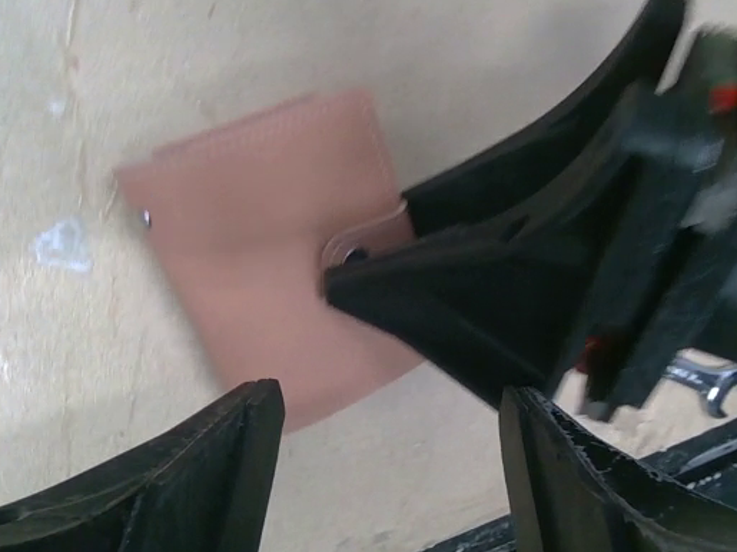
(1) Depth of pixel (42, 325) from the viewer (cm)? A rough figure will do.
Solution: ~21 cm.
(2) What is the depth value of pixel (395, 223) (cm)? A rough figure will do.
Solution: ~22 cm.
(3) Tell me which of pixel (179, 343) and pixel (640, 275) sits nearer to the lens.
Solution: Pixel (640, 275).
